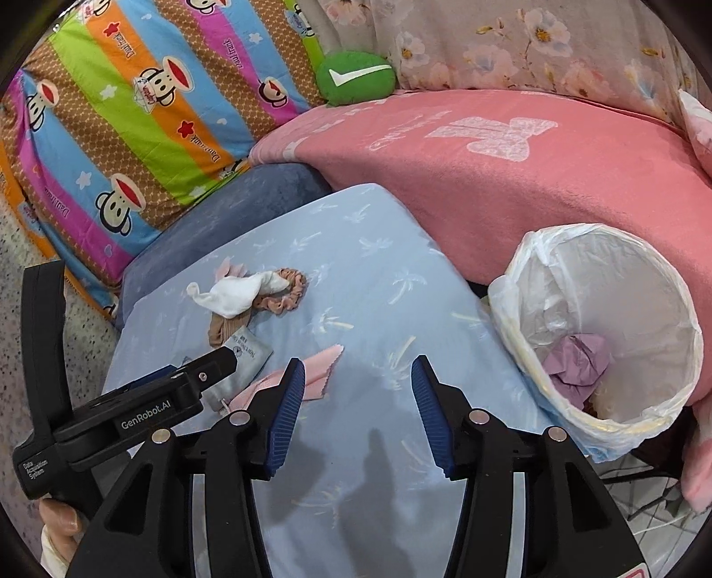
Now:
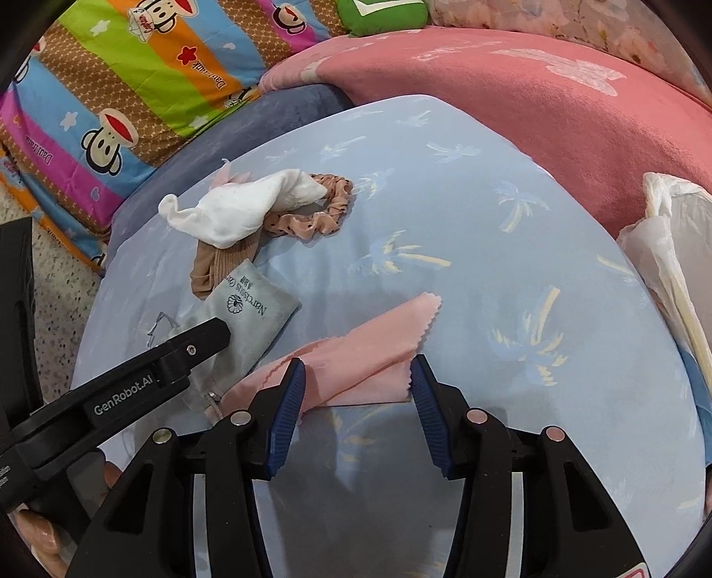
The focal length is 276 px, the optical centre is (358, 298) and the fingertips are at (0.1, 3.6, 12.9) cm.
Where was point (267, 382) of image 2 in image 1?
[264, 384]
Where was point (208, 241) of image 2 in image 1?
[219, 313]
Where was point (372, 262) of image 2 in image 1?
[312, 327]
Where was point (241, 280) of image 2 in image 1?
[241, 337]
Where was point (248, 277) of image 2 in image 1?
[245, 336]
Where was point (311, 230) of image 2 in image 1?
[280, 308]
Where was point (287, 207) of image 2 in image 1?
[266, 293]
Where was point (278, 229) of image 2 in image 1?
[261, 306]
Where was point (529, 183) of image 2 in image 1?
[420, 264]
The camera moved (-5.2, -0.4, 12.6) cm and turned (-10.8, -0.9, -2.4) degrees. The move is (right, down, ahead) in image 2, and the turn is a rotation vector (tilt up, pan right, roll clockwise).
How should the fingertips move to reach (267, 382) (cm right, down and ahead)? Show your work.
In image 1: (264, 384)
Lens distortion: too large to triangulate
Depth by eye ≈ 13.3 cm
Right of the camera ≈ -4.7 cm
Down from the camera ≈ 4.3 cm
Offset = (right, down, depth) - fingertips = (-4.7, 4.3, 13.3) - (0.1, 3.6, 12.9) = (-4.8, 0.7, 0.4) cm
If I closed now, would that point be between the fingertips? maybe
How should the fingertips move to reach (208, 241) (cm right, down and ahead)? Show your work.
In image 1: (219, 313)
Lens distortion: too large to triangulate
Depth by eye ≈ 17.6 cm
Right of the camera ≈ -10.9 cm
Down from the camera ≈ -4.2 cm
Offset = (right, down, depth) - fingertips = (-10.9, -4.2, 17.6) - (0.1, 3.6, 12.9) = (-11.0, -7.8, 4.7) cm
If I closed now, would that point be between the fingertips? no
